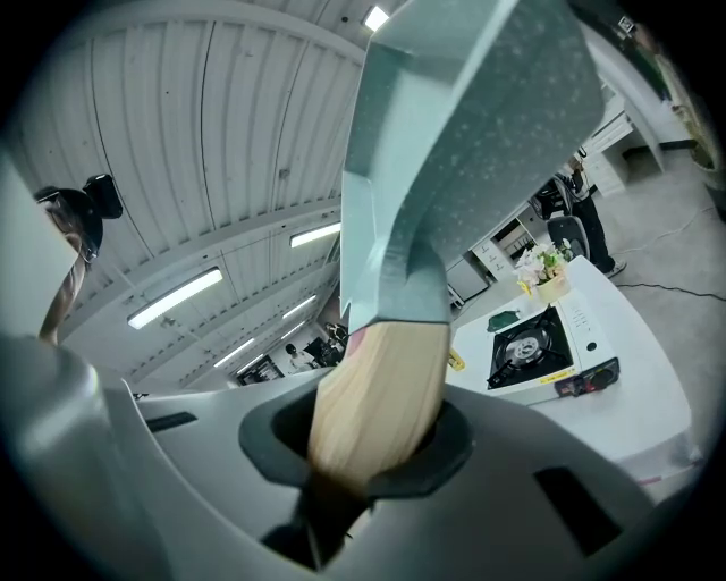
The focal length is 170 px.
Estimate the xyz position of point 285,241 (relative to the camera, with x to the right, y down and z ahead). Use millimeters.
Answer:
(-1291, -809, 2804)

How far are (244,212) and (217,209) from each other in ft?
1.153

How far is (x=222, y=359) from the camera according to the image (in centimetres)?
358.7

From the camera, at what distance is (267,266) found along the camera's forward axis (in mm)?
2970

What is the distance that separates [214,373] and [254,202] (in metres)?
5.569

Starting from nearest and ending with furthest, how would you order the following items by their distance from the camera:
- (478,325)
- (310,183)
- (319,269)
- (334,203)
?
1. (478,325)
2. (310,183)
3. (334,203)
4. (319,269)

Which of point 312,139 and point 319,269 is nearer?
point 312,139

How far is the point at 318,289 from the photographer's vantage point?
4.962m

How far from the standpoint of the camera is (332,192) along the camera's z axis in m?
2.641

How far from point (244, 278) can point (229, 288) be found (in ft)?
1.049

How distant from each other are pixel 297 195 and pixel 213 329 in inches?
116.19

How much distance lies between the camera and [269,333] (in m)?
4.590

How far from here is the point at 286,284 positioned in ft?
12.571

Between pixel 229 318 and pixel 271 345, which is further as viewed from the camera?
pixel 271 345

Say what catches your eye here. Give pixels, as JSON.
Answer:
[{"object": "pan", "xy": [477, 148]}, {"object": "wooden handle", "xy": [376, 397]}]

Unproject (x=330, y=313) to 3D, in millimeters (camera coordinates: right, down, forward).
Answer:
(-899, 822, 5283)

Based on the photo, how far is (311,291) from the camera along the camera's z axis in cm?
483.6

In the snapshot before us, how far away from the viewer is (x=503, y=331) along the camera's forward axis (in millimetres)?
470
